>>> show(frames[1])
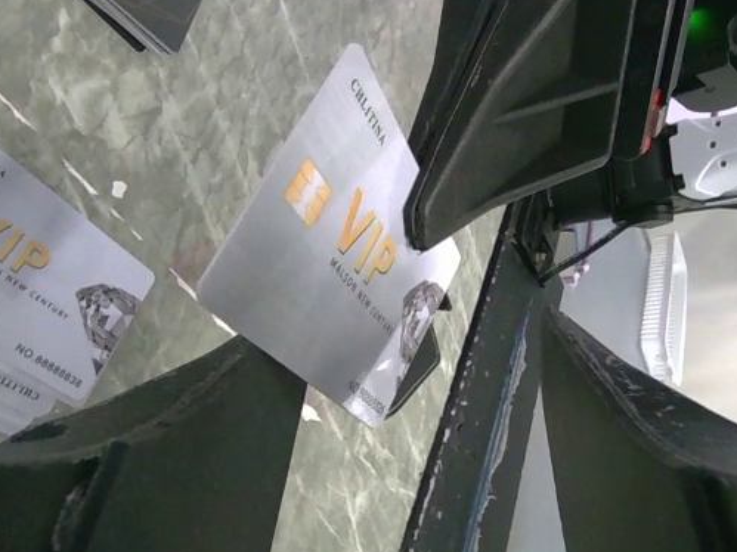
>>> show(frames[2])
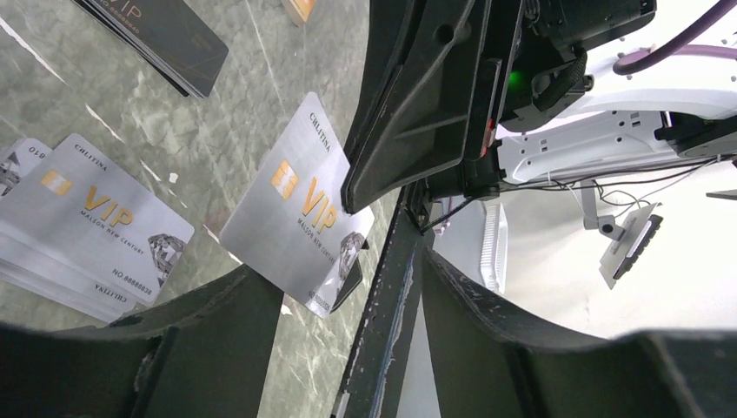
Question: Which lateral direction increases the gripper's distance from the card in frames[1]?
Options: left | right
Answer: right

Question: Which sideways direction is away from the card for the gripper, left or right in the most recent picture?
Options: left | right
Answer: right

